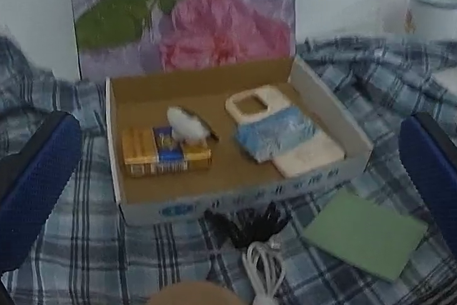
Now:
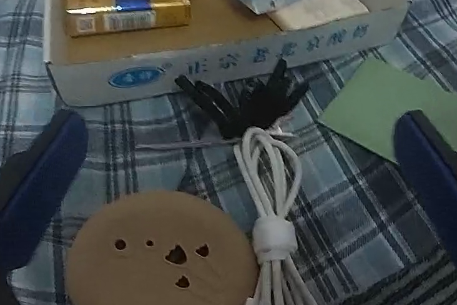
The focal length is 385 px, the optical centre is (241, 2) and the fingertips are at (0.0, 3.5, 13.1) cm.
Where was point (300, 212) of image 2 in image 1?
[284, 293]
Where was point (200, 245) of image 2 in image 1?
out of view
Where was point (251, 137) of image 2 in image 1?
[253, 248]
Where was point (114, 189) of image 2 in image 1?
[164, 280]
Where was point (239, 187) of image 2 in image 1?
[244, 278]
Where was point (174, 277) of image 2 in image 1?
out of view
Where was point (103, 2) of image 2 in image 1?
[149, 153]
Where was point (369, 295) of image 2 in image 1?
out of view
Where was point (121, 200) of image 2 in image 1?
[169, 286]
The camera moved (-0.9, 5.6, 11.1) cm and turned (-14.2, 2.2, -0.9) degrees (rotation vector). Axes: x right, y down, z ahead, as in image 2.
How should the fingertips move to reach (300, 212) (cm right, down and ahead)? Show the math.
Same point in image 1: (284, 293)
Lens distortion: too large to triangulate
Estimated depth ≈ 17.0 cm
Right of the camera ≈ 2.9 cm
Down from the camera ≈ 10.5 cm
From the fingertips = (right, down, depth) - fingertips = (2.9, 10.5, 17.0) - (0.0, 3.5, 13.1) = (2.9, 7.0, 3.9) cm
Would closing now pinch that exact spot? no
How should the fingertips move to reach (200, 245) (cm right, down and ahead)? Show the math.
Same point in image 1: out of view, so can't triangulate
Estimated depth ≈ 13.9 cm
Right of the camera ≈ -1.7 cm
Down from the camera ≈ 10.3 cm
From the fingertips = (right, down, depth) - fingertips = (-1.7, 10.3, 13.9) - (0.0, 3.5, 13.1) = (-1.7, 6.8, 0.8) cm
Would closing now pinch that exact spot? no
